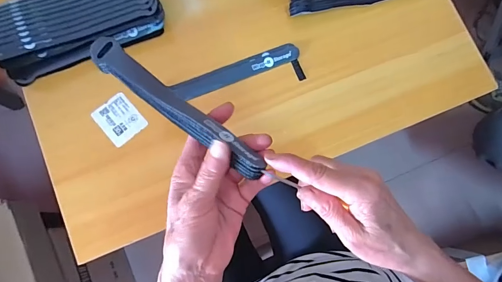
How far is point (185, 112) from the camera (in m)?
0.282
